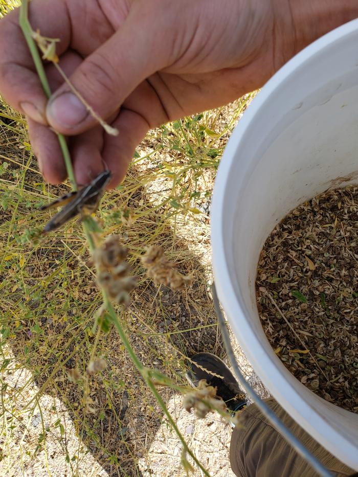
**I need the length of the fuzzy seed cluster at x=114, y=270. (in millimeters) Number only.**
28

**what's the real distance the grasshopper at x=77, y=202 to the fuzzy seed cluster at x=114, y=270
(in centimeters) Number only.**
4

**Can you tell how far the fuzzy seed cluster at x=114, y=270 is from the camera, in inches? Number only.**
8

